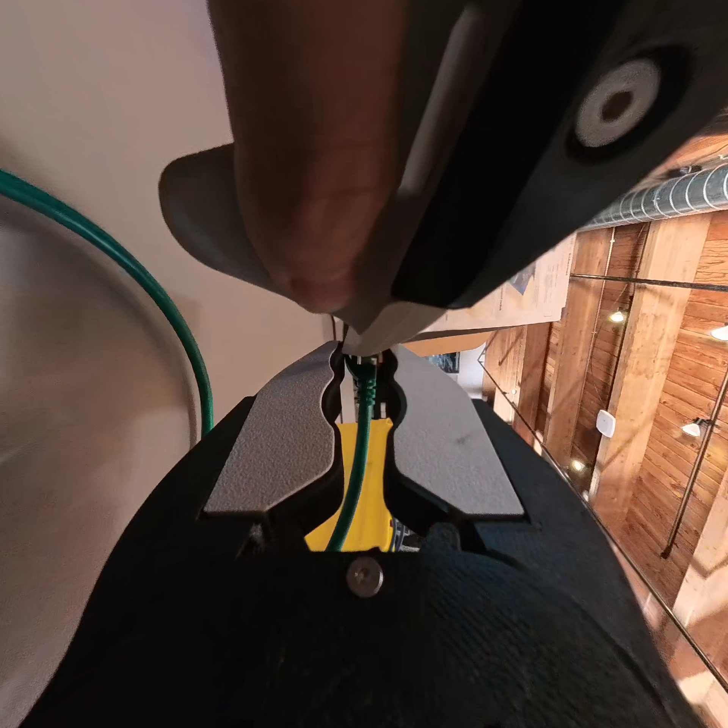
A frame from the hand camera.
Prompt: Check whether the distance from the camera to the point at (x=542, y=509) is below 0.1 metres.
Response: Yes

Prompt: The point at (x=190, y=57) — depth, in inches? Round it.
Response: 7 inches

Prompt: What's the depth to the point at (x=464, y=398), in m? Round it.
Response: 0.09 metres

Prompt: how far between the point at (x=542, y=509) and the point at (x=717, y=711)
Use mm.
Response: 4879 millimetres

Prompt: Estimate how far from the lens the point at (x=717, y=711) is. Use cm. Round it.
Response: 260 centimetres

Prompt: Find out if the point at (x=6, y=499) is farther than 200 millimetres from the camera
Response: No

